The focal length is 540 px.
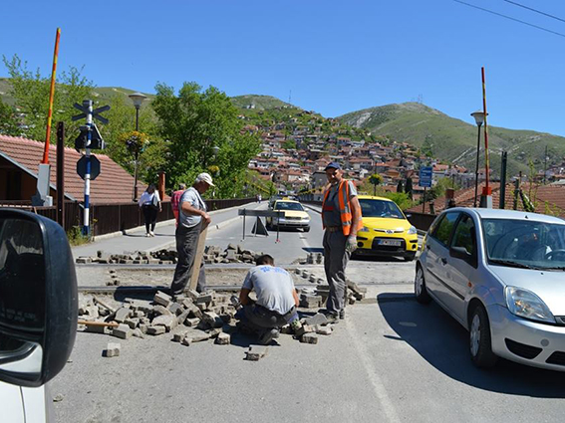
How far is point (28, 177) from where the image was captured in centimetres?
2562

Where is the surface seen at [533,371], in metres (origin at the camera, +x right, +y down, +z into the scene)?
(2.53, 1.62, 5.39)

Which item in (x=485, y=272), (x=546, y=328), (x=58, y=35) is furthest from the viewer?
(x=58, y=35)

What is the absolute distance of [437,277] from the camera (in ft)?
23.9

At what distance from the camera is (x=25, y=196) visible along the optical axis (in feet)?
83.2

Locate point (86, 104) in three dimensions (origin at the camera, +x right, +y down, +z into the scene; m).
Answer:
(-5.50, -3.01, 15.14)

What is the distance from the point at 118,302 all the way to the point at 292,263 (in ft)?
18.3

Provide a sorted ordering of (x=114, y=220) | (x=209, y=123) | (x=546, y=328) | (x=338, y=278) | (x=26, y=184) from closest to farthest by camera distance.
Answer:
1. (x=546, y=328)
2. (x=338, y=278)
3. (x=114, y=220)
4. (x=26, y=184)
5. (x=209, y=123)

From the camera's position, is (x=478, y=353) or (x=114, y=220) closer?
(x=478, y=353)

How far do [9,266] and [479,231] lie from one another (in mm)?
5712

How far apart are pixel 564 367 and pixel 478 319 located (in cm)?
93

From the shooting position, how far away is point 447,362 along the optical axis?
18.3 feet

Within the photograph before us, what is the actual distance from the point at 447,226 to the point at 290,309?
9.47 ft

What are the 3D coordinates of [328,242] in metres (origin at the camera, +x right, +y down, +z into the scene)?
(0.60, 0.41, 7.05)

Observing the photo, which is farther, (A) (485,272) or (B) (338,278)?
(B) (338,278)

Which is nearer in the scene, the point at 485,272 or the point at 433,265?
the point at 485,272

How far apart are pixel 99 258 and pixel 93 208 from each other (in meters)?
6.16

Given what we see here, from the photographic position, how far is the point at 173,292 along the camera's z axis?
7.78m

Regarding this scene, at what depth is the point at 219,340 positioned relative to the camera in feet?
19.7

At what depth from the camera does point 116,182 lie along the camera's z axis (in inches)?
1188

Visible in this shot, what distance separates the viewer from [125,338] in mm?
6092

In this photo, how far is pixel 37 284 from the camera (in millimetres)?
1539

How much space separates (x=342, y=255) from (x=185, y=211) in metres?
2.33
